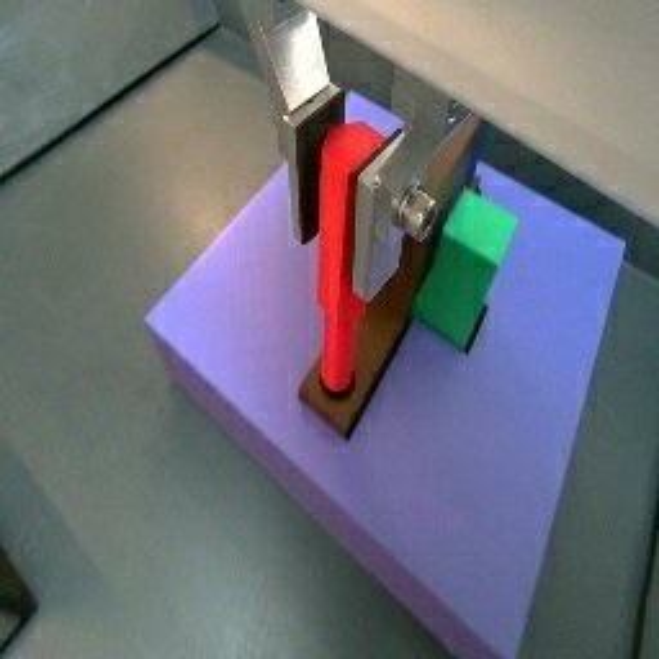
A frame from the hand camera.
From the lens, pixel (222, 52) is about 469 millimetres away.
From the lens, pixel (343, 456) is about 206 millimetres away.
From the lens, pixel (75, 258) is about 329 millimetres away.
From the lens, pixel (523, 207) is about 292 millimetres away.
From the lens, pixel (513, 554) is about 187 millimetres away.
